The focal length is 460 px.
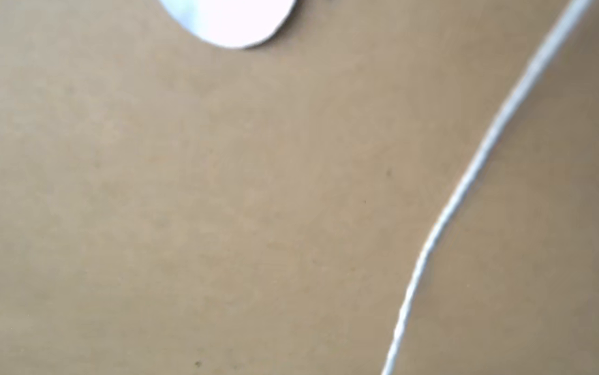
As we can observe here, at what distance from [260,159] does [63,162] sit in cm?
4.5

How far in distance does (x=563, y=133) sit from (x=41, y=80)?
9.8cm

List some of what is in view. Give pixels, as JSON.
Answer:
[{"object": "white string", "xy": [435, 227]}]

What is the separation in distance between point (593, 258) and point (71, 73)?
0.11 m

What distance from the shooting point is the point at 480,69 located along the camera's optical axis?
0.249 ft

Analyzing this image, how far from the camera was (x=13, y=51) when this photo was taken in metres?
0.10

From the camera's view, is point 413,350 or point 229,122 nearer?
point 229,122

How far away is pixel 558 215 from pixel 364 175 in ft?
0.13

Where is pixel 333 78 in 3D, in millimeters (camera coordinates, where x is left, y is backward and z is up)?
(-6, -81, 17)

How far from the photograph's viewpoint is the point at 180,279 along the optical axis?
118 mm

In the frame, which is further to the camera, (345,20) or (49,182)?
(49,182)

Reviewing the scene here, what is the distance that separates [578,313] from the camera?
0.318ft

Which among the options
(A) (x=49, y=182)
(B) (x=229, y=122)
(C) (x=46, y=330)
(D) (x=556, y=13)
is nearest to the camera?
(D) (x=556, y=13)

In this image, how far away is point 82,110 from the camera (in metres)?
0.10

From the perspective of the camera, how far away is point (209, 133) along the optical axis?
0.304 feet

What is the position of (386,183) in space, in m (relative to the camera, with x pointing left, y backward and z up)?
(-0.017, -0.090, 0.000)

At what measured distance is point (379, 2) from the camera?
74mm

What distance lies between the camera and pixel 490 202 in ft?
0.29
